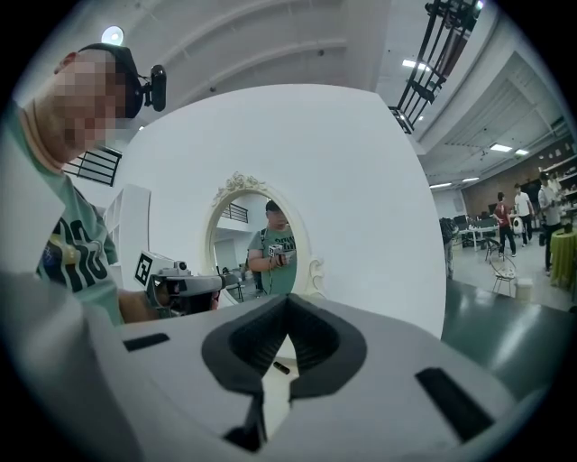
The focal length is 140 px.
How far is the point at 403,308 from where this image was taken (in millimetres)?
423

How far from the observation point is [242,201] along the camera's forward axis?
0.640 metres

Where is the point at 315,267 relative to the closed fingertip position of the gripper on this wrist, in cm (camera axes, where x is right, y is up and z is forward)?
(11.2, -9.2, 39.6)

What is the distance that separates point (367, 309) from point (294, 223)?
17.91 inches

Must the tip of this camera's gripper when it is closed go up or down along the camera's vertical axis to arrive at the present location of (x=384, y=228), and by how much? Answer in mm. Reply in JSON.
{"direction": "up", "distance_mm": 56}

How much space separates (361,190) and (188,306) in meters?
0.644

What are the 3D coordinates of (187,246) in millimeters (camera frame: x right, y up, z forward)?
(-566, -97, 653)

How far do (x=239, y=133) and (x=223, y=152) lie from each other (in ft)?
0.452

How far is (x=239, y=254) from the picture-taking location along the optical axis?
2.102ft

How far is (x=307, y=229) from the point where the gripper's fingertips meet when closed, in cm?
42.9

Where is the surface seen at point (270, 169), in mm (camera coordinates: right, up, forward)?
(-83, 271, 578)

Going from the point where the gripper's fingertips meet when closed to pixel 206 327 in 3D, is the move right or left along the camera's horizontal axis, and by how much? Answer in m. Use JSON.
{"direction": "left", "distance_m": 0.031}

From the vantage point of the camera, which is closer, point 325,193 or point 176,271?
point 176,271

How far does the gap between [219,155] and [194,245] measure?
513mm

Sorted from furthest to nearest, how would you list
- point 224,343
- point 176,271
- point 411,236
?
point 411,236, point 176,271, point 224,343

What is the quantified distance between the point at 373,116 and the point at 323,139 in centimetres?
34.5

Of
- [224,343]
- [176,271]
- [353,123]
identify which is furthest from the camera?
[353,123]

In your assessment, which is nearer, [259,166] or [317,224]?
[317,224]

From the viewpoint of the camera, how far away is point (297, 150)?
56.6 centimetres

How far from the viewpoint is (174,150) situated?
0.776m

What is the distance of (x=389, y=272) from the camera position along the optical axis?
453 mm

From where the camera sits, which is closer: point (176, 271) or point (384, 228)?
point (176, 271)

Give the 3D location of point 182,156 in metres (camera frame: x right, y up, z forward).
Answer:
(-0.740, 0.509, 0.740)

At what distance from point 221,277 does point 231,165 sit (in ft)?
1.983

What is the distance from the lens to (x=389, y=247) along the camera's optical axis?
46.4cm

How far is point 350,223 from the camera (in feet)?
1.638

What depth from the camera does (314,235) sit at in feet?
1.701
